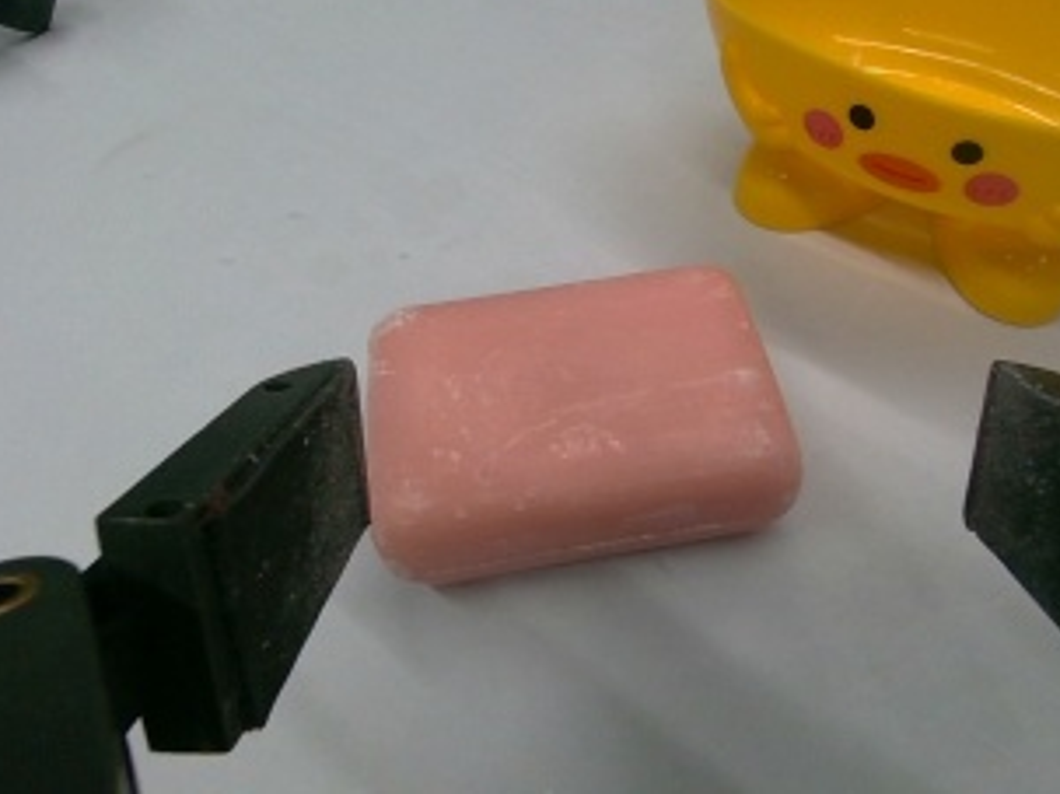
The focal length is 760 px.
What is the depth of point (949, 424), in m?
0.165
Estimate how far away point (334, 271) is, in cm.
19.9
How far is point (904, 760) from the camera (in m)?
0.127
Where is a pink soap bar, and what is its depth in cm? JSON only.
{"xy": [582, 417], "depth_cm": 13.5}
